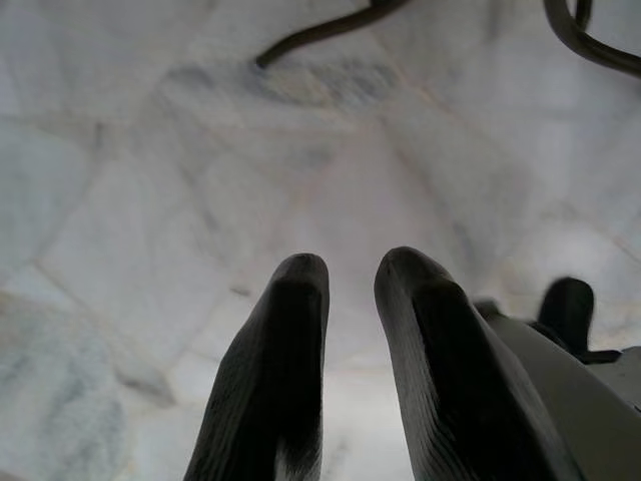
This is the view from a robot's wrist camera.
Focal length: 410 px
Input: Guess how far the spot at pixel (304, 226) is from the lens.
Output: Close to 65.0 centimeters.
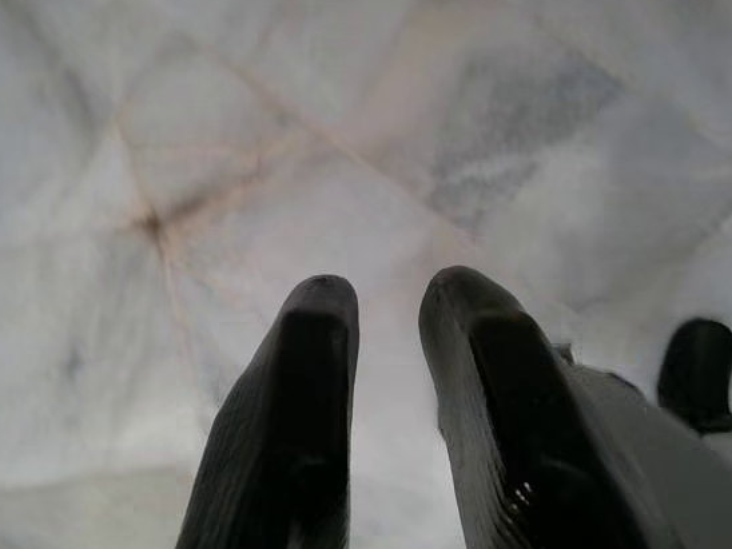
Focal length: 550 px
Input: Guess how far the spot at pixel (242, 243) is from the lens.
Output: Close to 66.5 centimeters.
